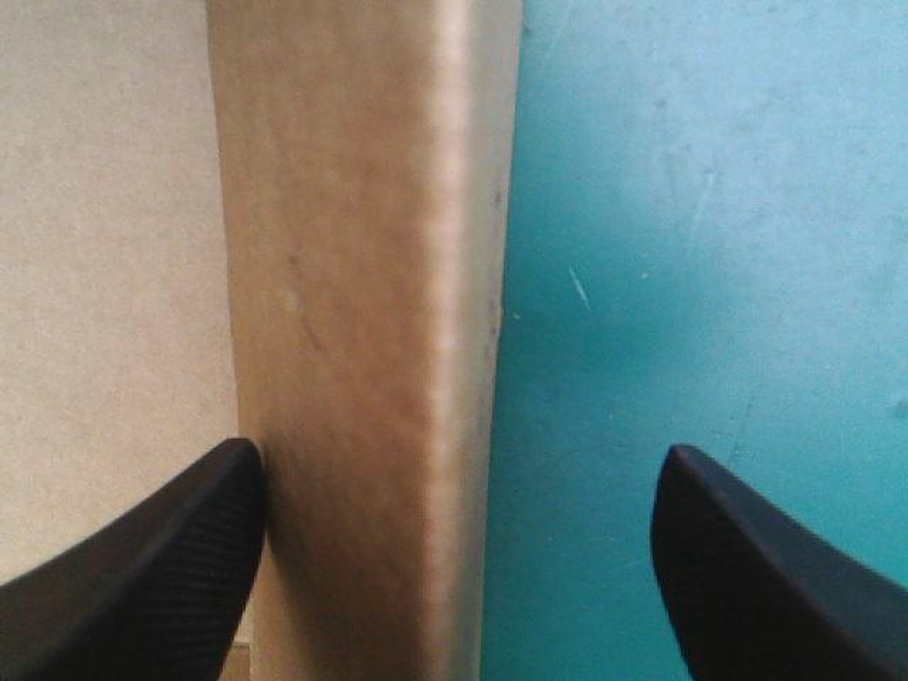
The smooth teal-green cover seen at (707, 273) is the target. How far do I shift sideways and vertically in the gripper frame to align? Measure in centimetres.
right by 5.4 centimetres, up by 2.6 centimetres

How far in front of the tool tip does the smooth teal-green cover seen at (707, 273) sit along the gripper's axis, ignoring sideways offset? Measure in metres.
0.043 metres

